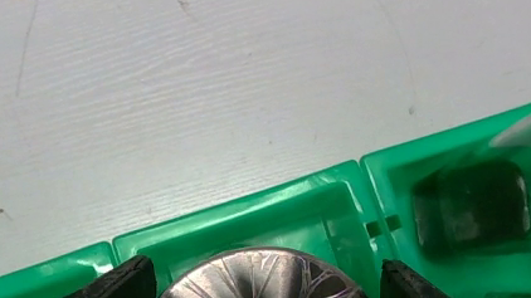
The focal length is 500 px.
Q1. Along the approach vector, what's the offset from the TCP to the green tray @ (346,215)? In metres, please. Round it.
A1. 0.07 m along the approach axis.

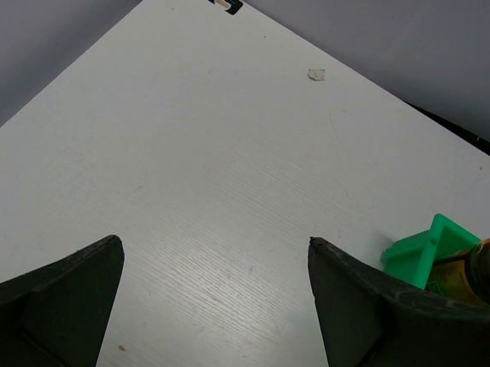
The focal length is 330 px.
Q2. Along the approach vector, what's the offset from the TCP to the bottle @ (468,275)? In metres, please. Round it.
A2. 0.06 m along the approach axis.

